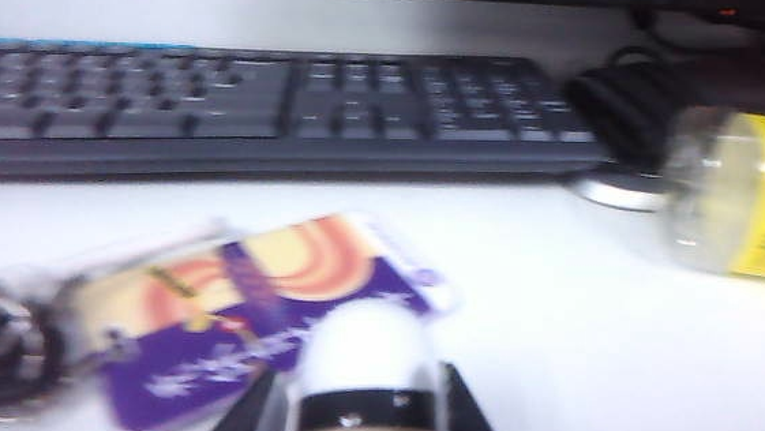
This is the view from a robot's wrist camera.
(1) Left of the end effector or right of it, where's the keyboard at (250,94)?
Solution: left
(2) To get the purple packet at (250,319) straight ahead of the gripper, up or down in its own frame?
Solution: down
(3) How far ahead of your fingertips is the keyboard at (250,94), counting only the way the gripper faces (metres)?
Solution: 0.212
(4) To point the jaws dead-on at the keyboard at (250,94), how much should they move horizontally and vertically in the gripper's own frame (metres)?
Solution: left 0.078, down 0.051
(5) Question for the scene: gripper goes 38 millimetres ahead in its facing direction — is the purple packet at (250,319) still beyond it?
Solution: yes
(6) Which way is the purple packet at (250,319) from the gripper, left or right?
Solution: left
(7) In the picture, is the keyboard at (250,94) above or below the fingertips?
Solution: above
